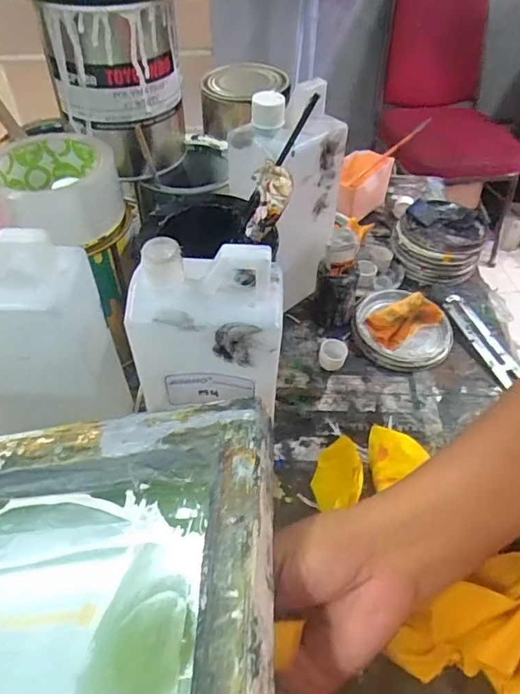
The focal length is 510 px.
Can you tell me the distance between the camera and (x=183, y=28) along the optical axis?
4.625ft

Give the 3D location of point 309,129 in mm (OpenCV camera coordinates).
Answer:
(41, -182, 418)

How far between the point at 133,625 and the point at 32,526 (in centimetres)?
9.8

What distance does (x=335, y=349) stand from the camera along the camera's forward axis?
20.43 inches

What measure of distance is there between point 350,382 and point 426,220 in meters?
0.251

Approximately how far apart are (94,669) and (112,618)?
2.2 centimetres

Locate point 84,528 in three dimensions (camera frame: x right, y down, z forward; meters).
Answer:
(-0.105, 0.108, 0.317)

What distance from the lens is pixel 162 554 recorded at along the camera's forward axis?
11.52 inches

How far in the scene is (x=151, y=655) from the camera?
0.850ft

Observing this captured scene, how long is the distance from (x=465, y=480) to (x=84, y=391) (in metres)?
0.255

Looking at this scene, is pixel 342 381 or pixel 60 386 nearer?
pixel 60 386

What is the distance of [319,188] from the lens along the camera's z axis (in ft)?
1.503

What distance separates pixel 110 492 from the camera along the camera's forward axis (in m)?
0.325

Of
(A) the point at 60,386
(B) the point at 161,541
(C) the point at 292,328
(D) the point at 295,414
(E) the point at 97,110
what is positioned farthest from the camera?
(C) the point at 292,328

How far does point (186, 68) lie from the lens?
5.231 ft

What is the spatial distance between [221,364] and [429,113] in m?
2.104

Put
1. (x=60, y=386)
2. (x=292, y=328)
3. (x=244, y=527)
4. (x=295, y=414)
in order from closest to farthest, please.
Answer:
(x=244, y=527) → (x=60, y=386) → (x=295, y=414) → (x=292, y=328)

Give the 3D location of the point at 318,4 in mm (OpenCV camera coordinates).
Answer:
(178, -1041, 1493)

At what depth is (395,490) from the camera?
31.5 centimetres

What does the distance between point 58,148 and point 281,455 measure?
0.316 meters

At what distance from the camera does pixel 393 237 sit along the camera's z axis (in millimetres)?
624

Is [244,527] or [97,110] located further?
[97,110]

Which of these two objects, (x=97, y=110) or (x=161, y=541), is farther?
(x=97, y=110)
